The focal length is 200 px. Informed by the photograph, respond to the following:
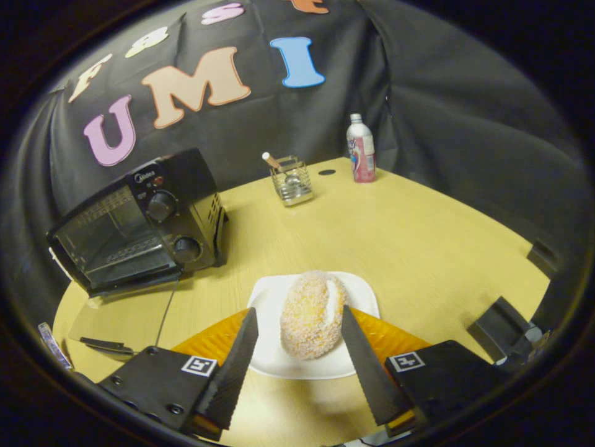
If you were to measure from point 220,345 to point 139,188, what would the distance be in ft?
0.75

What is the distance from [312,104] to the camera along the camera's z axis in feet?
2.05

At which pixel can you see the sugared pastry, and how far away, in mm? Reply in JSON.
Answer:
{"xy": [312, 313], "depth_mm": 139}

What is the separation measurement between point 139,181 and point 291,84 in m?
0.66

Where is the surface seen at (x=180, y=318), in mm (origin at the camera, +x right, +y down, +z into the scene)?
(-162, 145, 214)

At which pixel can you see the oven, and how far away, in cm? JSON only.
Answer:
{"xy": [137, 224], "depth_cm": 41.4}

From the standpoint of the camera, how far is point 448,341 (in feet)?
0.20

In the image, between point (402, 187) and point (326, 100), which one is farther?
point (326, 100)

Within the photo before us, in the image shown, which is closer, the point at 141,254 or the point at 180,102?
the point at 141,254

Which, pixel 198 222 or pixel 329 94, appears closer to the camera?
pixel 198 222

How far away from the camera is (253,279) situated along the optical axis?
27.3 cm

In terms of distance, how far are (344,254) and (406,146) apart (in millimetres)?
753

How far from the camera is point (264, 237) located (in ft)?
1.19

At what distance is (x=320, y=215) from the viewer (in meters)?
0.40

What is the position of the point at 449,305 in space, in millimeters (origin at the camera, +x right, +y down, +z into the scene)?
(161, 97, 153)

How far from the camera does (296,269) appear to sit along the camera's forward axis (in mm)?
273

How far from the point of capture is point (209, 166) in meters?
0.66

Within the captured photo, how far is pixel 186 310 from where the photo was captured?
228mm

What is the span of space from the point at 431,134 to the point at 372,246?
0.68 meters
